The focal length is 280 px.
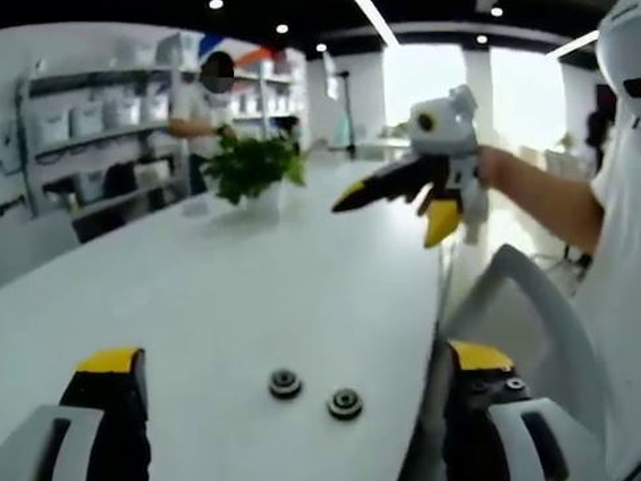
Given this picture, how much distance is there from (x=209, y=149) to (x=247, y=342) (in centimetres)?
141.0

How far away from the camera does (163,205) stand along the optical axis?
2596mm

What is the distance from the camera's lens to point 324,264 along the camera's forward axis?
0.66 m

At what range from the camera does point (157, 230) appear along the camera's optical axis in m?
0.93

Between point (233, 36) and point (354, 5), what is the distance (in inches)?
79.54

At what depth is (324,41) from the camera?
4.51 metres

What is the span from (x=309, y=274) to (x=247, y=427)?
1.248ft

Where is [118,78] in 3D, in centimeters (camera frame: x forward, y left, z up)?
(167.5, 173.2, 139.6)

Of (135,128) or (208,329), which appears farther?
(135,128)

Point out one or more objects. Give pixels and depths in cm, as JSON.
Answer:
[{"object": "wheels", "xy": [345, 405], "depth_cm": 29.8}]

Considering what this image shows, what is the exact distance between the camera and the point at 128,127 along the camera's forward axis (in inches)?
66.95

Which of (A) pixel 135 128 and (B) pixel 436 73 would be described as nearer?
(A) pixel 135 128

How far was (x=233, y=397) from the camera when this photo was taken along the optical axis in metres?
0.33

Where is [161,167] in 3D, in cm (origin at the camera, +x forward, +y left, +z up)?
(232.2, 150.8, 69.0)

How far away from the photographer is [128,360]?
80 mm

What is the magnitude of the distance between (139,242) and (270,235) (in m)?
0.47

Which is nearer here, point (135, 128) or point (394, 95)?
point (135, 128)

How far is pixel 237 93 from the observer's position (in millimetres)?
3189
